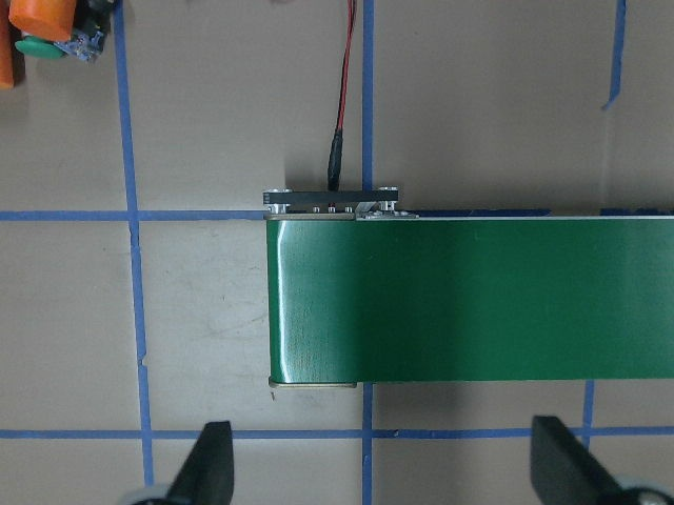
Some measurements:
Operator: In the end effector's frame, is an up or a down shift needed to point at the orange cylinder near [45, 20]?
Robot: up
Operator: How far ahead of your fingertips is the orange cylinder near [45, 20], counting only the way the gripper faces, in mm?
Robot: 277
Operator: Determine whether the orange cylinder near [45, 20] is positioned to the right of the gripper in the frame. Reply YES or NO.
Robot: NO
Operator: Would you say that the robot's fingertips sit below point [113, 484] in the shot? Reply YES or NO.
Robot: NO
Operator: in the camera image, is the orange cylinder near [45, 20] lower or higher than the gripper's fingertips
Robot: higher
